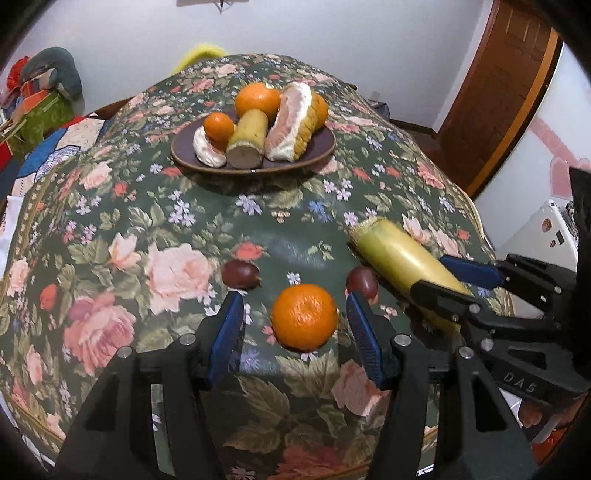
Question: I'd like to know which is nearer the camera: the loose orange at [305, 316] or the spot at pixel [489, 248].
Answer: the loose orange at [305, 316]

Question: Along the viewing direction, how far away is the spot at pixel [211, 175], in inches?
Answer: approx. 8 in

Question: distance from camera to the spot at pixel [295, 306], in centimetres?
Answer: approx. 11 cm

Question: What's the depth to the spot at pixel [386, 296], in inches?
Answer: approx. 6 in

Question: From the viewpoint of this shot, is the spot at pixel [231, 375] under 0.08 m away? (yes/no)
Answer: no

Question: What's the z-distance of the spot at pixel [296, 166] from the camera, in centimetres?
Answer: approx. 19 cm

